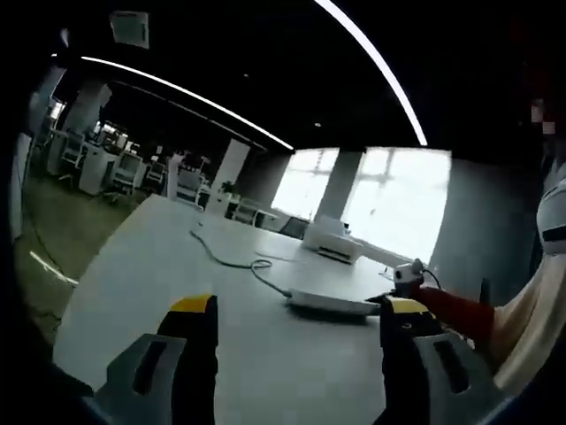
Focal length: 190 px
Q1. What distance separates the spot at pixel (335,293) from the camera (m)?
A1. Roughly 0.512 meters.

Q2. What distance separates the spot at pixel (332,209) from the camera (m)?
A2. Roughly 3.490 meters.

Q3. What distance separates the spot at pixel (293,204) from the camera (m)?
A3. Roughly 4.394 meters.

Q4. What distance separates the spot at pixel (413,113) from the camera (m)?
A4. Roughly 1.664 meters.

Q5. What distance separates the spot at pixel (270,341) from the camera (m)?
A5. Roughly 0.207 meters.

